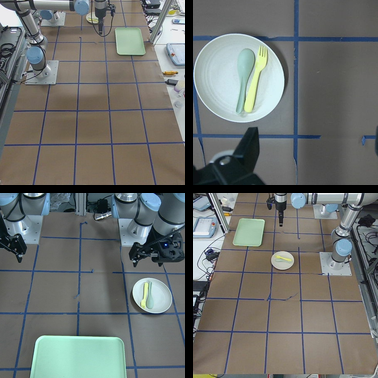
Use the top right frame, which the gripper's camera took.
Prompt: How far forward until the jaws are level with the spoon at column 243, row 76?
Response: 27.9 centimeters

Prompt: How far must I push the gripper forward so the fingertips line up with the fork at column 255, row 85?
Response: 28.2 centimeters

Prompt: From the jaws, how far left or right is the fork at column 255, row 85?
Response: 12.5 centimeters to the left

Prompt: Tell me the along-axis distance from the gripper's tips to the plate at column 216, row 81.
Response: 28.7 centimeters

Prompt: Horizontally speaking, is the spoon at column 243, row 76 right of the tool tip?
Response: no

